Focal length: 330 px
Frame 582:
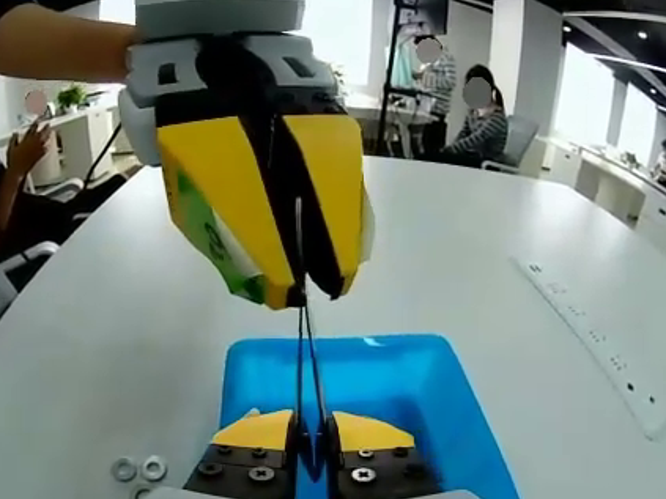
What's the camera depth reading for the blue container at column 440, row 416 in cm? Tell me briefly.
Somewhere near 16.3 cm.

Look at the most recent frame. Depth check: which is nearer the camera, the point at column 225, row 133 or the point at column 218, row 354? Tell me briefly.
Looks like the point at column 225, row 133.

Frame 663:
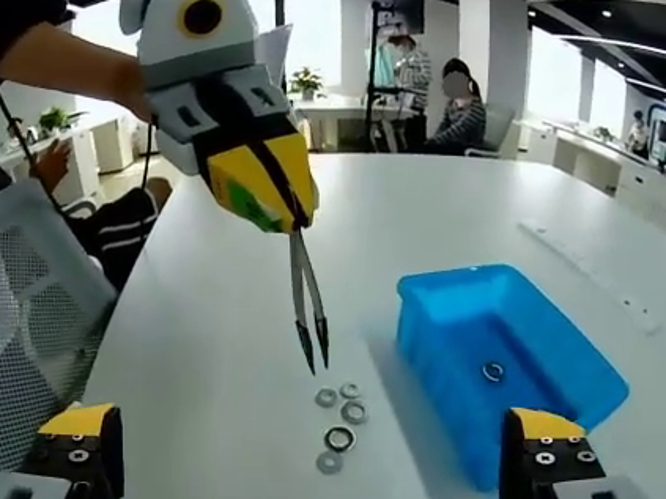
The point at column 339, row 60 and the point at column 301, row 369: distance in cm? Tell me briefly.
Somewhere around 443.9 cm.

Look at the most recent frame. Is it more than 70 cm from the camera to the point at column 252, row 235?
no

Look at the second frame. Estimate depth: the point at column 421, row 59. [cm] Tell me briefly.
That's 238.0 cm.

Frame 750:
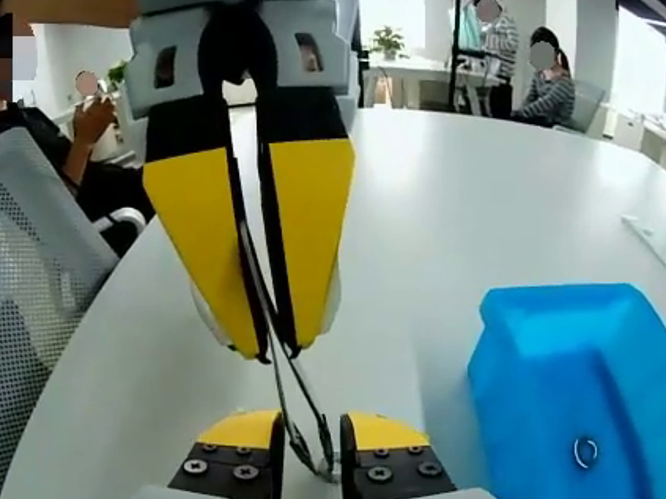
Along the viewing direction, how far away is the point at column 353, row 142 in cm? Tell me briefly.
Close to 48.1 cm.

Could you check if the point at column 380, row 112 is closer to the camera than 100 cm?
yes

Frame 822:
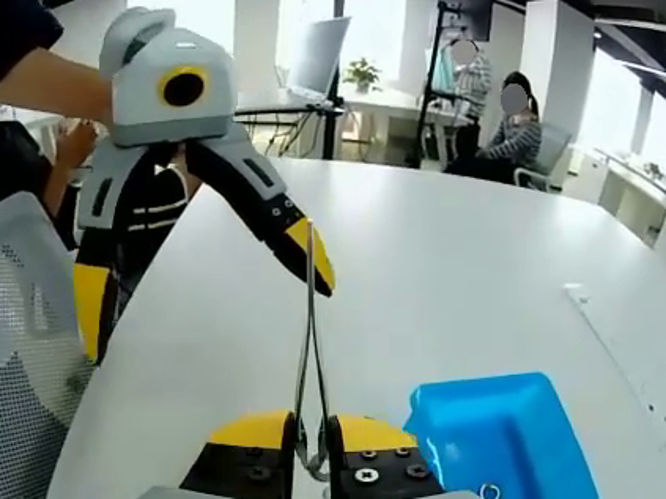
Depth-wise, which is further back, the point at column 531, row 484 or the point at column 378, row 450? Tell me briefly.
The point at column 531, row 484 is deeper.

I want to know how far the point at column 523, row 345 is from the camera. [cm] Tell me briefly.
That's 30.8 cm.

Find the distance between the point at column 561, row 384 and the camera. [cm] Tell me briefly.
I'd estimate 26.2 cm.

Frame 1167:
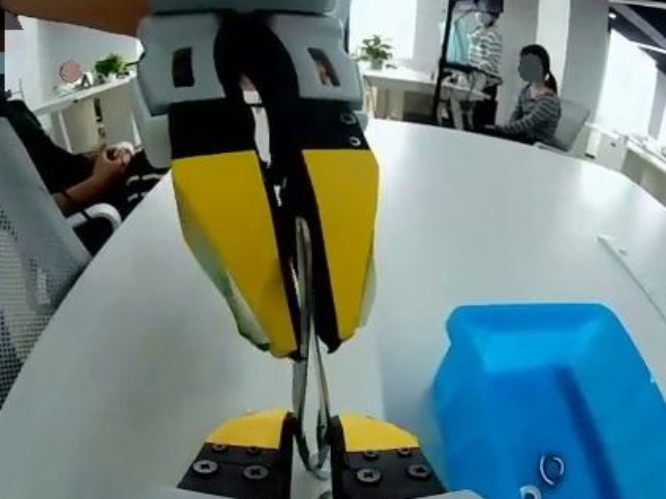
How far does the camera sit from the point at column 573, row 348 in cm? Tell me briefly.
That's 16.4 cm.

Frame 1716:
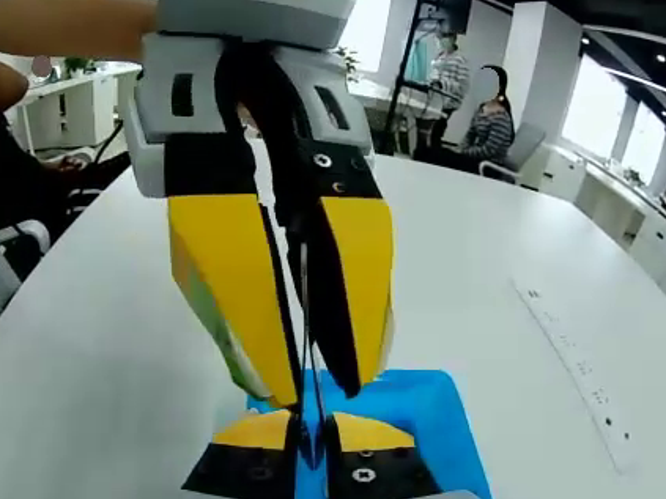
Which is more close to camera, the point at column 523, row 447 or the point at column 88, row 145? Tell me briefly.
The point at column 523, row 447, it seems.

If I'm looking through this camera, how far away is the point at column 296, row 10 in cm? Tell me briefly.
Maybe 10.2 cm.

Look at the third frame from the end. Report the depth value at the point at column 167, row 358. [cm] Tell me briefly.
25.1 cm or so.

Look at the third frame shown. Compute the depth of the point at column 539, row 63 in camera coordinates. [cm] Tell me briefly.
It's 156.8 cm away.

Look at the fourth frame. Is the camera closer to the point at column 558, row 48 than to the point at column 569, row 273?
no

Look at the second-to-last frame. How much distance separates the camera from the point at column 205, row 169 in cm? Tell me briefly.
Roughly 7.0 cm.

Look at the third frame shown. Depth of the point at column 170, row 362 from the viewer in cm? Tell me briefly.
About 16.8 cm from the camera.

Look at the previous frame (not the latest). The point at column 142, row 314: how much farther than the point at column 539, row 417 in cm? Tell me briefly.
4.7 cm.

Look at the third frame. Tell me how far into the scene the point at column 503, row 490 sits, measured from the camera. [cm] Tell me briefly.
Close to 10.0 cm.

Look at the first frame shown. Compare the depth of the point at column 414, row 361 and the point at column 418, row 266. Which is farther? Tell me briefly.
The point at column 418, row 266, it's more distant.

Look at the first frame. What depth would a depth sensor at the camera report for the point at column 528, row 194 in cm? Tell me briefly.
The depth is 68.1 cm.

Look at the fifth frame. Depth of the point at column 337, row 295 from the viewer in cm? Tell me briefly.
The depth is 7.1 cm.

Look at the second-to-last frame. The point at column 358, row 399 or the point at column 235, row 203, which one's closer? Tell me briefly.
Should be the point at column 235, row 203.

